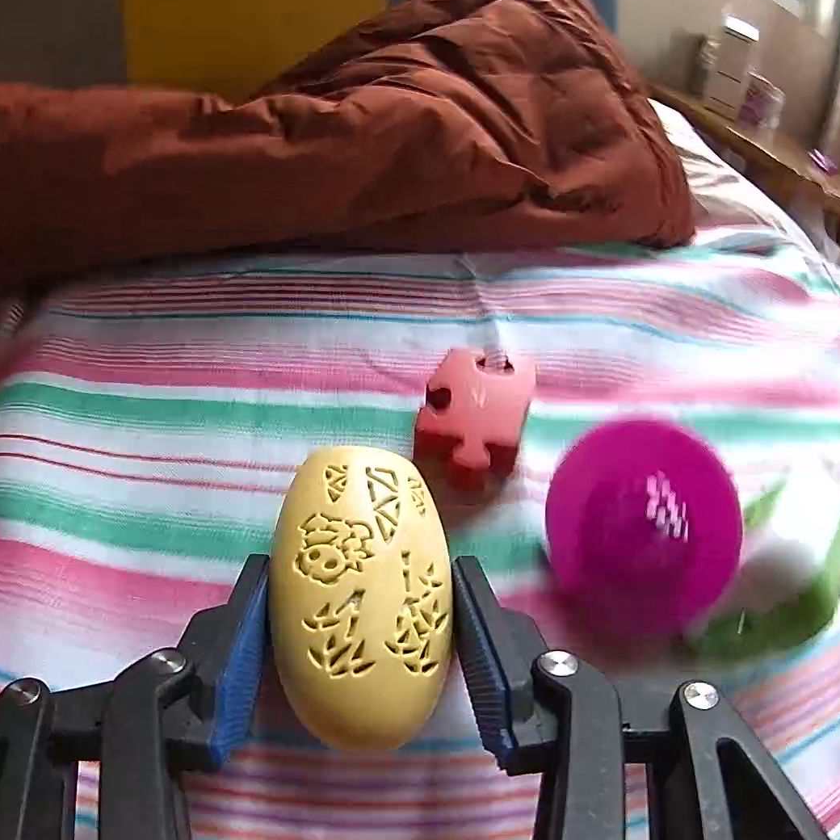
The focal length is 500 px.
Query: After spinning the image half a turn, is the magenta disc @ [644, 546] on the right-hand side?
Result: no
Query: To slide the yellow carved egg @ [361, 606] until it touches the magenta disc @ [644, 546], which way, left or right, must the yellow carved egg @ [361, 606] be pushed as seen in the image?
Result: right
